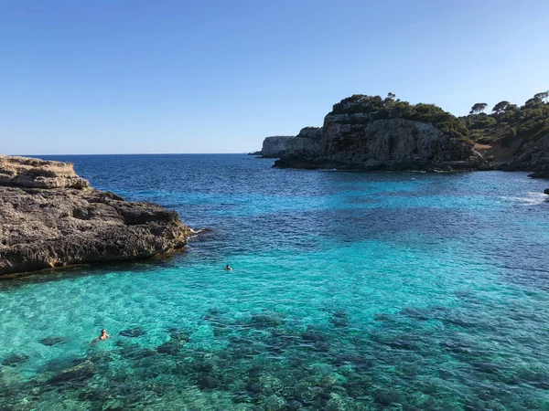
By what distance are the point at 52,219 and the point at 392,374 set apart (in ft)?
59.1

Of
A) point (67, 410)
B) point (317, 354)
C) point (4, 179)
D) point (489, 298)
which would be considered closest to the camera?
point (67, 410)

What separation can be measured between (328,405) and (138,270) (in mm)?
12887

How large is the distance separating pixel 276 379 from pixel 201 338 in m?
3.35

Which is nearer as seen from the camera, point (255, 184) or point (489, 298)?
point (489, 298)

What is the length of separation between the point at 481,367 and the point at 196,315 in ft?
30.2

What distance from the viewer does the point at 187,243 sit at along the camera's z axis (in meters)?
24.3

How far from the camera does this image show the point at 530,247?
22406mm

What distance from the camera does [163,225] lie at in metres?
23.1

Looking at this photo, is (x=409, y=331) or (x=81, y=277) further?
(x=81, y=277)

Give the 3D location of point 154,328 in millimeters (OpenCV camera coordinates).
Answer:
(-4085, 4178, 12953)

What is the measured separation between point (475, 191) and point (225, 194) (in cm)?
3314

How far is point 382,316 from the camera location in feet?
44.7

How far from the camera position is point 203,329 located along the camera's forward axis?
1282 cm

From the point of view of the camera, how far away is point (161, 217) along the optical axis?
23859 mm

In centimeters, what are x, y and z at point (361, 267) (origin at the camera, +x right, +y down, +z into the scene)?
(450, 318, 1962)

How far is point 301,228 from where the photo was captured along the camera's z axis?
96.1ft

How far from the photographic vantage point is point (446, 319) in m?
13.2

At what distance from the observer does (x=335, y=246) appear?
23.9 meters

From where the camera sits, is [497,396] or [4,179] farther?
[4,179]

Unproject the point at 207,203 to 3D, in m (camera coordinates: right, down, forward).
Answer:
(-7.61, -0.26, 43.16)

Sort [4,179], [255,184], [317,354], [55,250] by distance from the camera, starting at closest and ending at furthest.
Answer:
[317,354]
[55,250]
[4,179]
[255,184]

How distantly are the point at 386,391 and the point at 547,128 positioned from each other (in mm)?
89934
